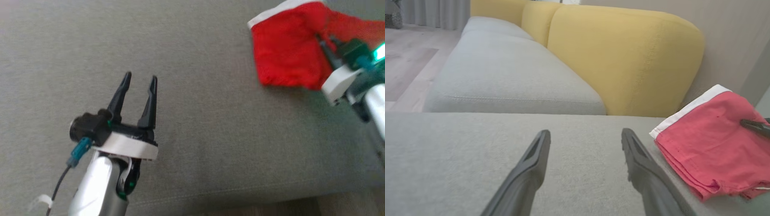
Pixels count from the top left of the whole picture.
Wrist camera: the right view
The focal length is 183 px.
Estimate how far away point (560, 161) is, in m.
0.268
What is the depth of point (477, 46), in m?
0.838
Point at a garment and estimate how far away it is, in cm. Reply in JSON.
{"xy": [712, 144], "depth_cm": 28.5}
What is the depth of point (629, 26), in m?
0.669
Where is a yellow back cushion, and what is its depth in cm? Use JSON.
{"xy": [625, 54], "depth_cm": 66.7}
